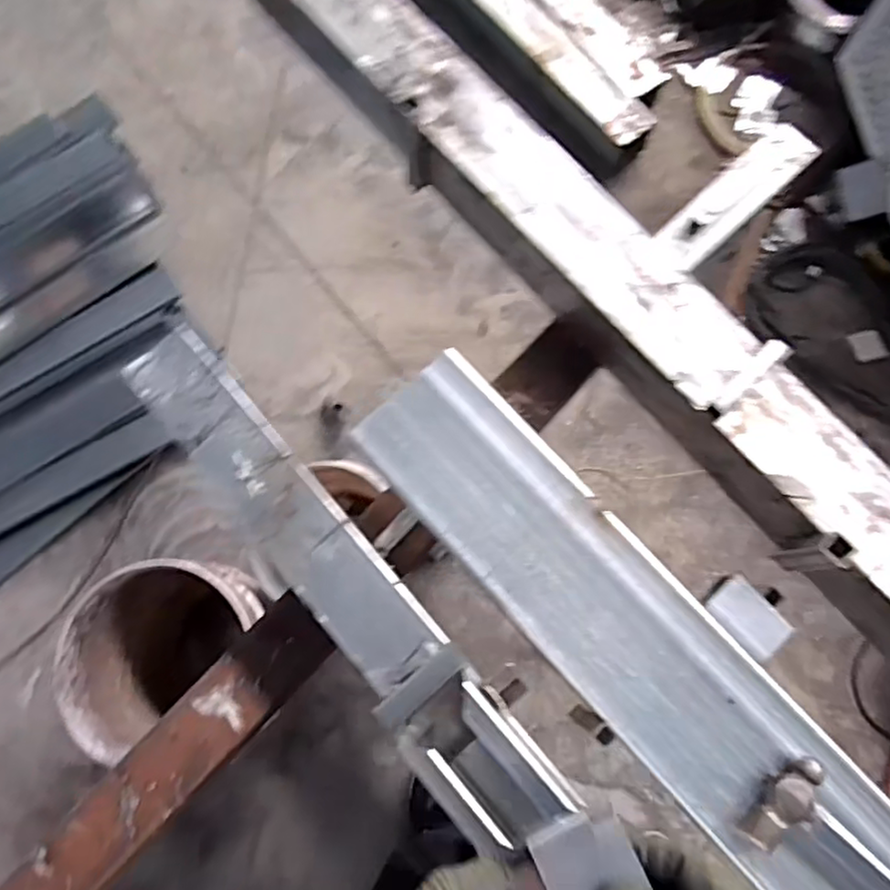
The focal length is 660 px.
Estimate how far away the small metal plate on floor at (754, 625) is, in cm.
67.4
